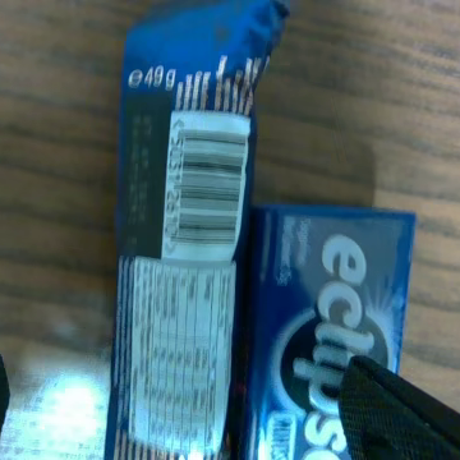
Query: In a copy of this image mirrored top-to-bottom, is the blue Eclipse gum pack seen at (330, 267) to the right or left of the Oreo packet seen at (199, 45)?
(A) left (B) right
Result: (B) right
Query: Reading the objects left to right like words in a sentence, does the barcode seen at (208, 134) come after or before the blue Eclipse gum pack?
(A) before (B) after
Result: (A) before
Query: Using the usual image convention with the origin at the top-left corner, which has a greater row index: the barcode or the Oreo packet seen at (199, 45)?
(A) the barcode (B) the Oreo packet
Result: (A) the barcode
